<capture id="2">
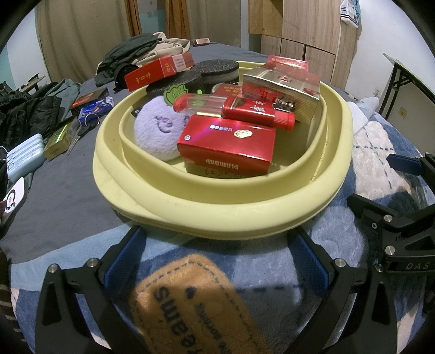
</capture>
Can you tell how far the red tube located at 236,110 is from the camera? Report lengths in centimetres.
~9.4 cm
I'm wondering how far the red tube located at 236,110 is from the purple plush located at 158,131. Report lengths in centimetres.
~6.8 cm
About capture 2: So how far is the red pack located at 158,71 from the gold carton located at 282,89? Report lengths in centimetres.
~12.5 cm
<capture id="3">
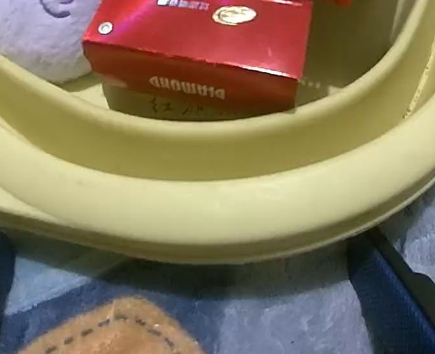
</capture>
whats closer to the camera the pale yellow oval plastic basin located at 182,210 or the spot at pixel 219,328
The pale yellow oval plastic basin located at 182,210
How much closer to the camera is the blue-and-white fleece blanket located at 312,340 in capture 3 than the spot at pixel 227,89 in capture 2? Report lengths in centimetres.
3.3 cm
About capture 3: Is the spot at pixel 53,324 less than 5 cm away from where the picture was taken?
No
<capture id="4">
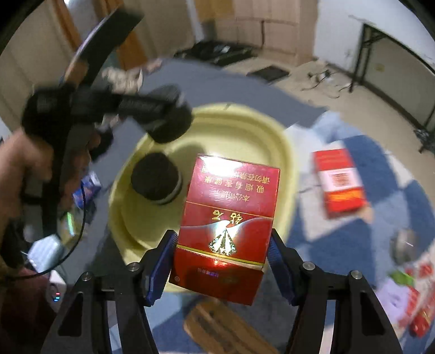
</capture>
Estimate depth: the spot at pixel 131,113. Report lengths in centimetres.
~16.7 cm
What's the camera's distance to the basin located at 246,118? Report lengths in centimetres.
~28.2 cm
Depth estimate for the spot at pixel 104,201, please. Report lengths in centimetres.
~29.2 cm
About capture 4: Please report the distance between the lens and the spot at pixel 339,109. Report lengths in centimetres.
~97.7 cm
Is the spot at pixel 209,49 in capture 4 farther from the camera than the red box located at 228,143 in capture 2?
Yes
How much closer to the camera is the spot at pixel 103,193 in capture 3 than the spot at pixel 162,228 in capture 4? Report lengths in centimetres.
15.3 cm
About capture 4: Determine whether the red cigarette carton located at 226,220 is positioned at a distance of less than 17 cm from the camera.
Yes
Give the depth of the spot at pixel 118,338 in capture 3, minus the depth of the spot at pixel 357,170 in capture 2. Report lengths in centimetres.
-2.1 cm
